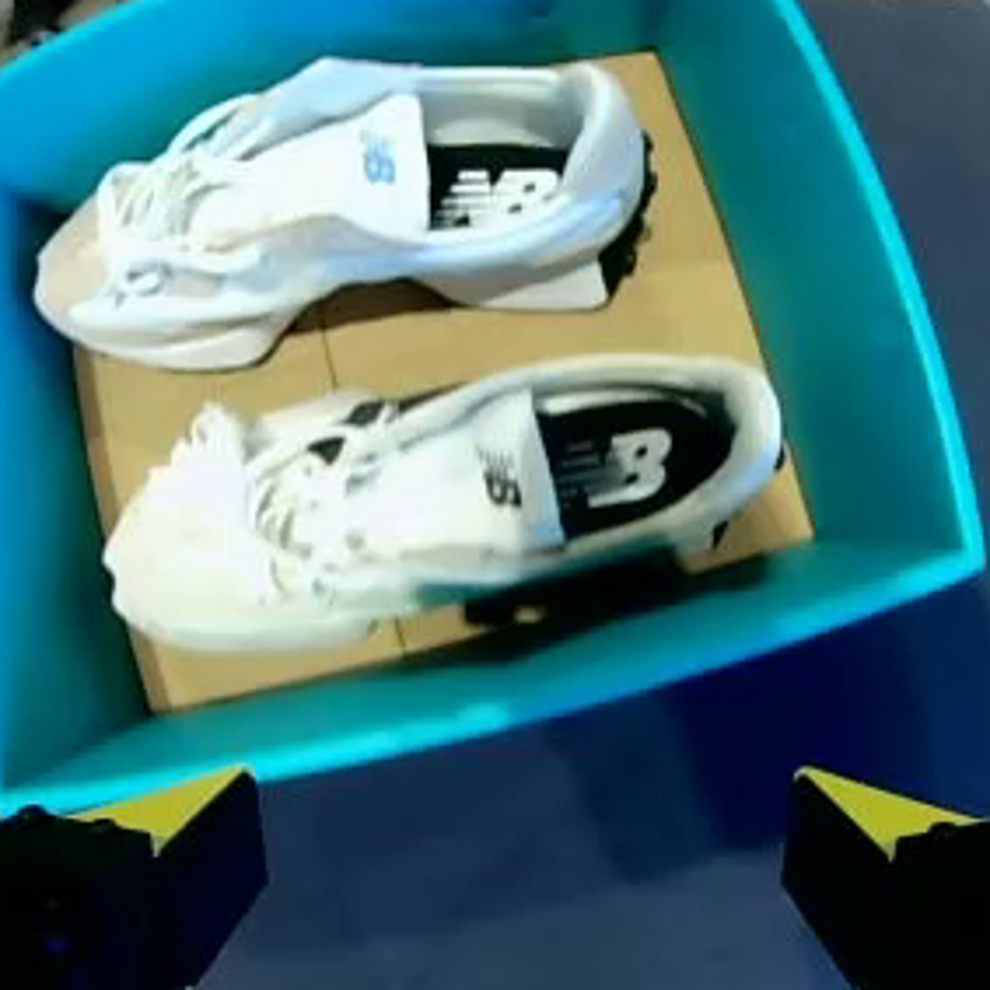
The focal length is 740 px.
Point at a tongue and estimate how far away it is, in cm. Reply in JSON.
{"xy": [467, 491], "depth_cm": 24.5}
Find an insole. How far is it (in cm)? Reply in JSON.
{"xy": [631, 449], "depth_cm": 29.8}
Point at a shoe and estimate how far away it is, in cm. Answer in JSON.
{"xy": [467, 180], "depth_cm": 30.5}
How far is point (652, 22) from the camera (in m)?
0.324
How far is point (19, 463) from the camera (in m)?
0.281
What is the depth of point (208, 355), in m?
0.316
